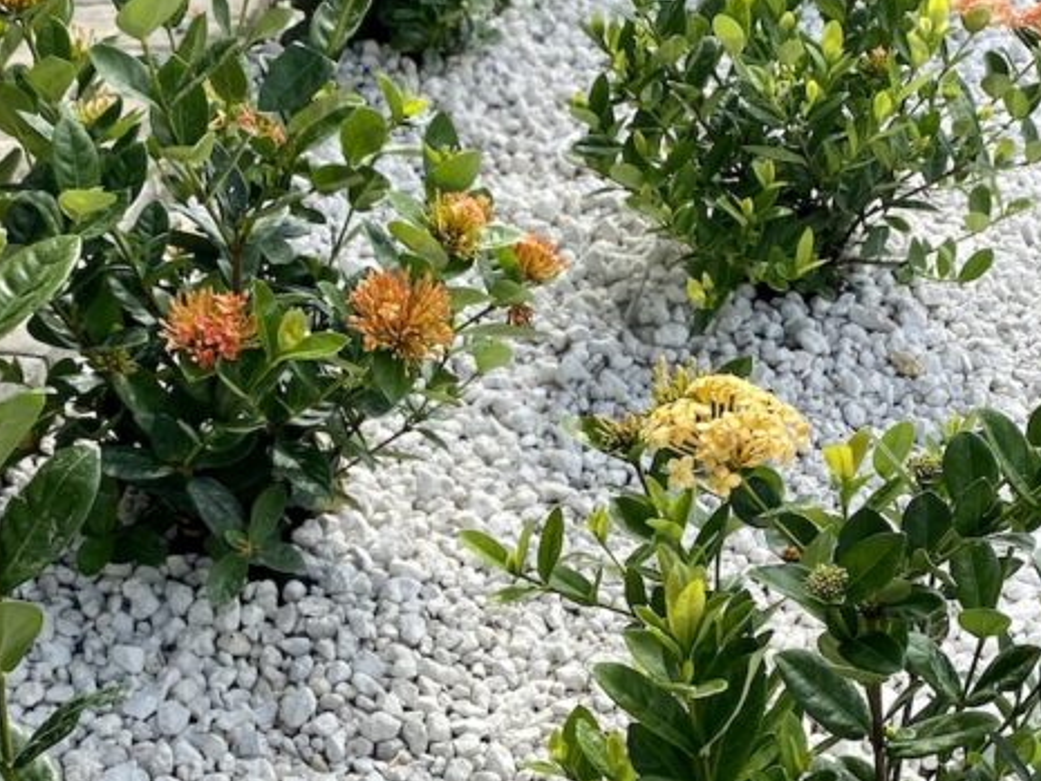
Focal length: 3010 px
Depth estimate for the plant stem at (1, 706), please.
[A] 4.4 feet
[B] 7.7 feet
A

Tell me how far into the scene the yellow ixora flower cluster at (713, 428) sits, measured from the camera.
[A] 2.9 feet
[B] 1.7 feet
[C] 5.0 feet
C

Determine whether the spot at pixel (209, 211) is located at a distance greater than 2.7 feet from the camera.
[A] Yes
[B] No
A

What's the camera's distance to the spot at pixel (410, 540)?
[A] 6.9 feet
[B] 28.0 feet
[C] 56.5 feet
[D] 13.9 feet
A

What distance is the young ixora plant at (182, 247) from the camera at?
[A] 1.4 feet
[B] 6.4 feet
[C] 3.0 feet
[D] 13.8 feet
B

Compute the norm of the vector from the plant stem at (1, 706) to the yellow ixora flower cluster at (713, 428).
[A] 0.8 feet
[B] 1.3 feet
B

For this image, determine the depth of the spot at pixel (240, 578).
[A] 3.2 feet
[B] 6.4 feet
B

